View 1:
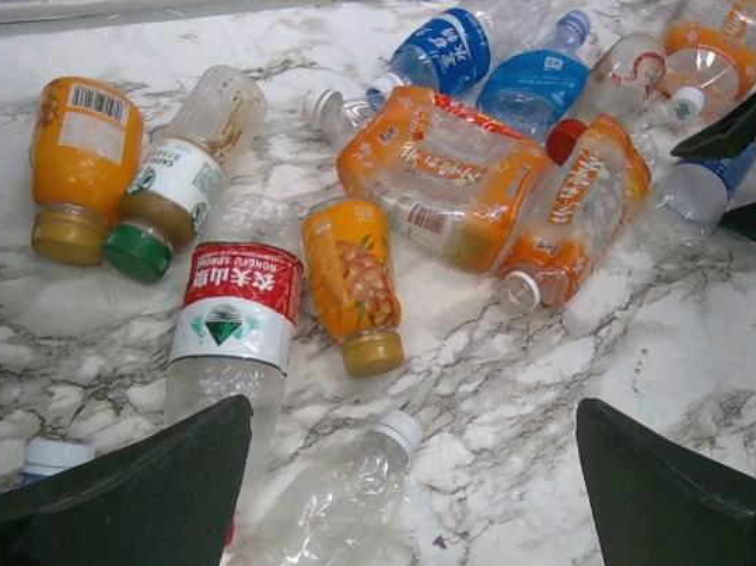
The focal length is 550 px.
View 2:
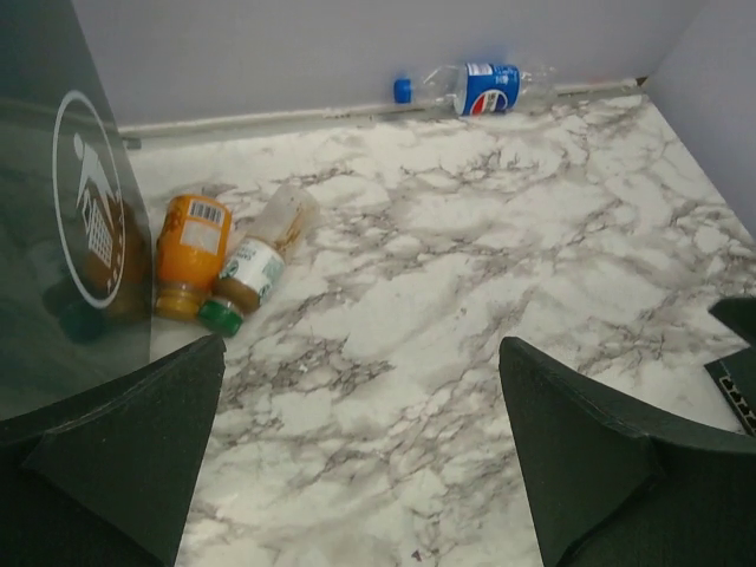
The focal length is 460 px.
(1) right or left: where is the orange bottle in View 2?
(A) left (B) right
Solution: (A) left
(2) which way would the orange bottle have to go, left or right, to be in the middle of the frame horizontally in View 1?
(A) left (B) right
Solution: (B) right
